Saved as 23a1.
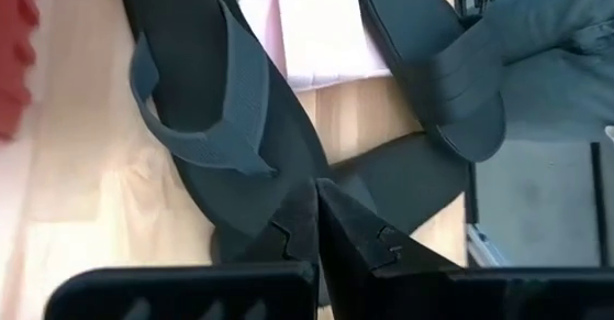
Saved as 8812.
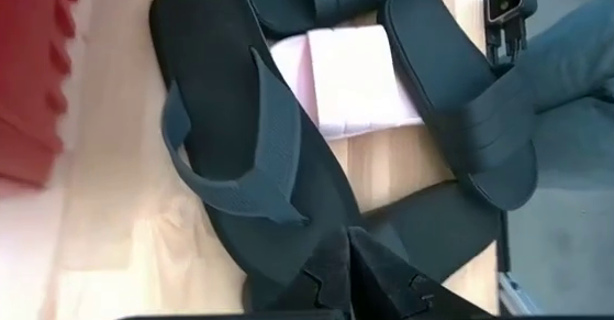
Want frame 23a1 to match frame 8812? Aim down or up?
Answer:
up
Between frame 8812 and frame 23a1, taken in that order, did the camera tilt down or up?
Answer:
down
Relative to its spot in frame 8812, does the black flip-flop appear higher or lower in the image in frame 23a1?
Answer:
higher
